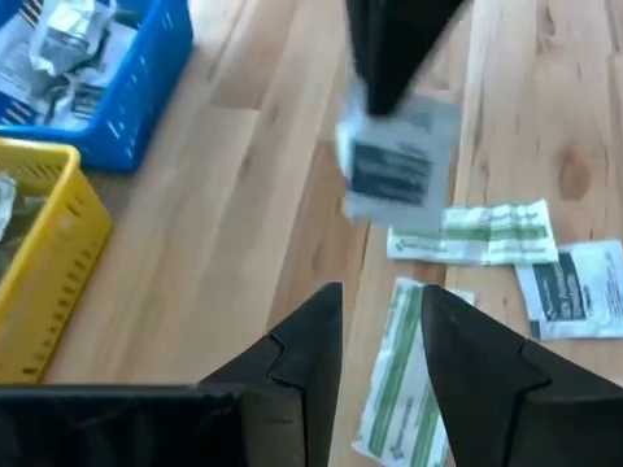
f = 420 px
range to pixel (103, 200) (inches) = 10.9
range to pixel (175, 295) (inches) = 9.4
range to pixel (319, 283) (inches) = 8.9
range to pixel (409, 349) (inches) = 8.0
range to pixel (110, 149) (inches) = 9.7
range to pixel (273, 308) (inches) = 8.9
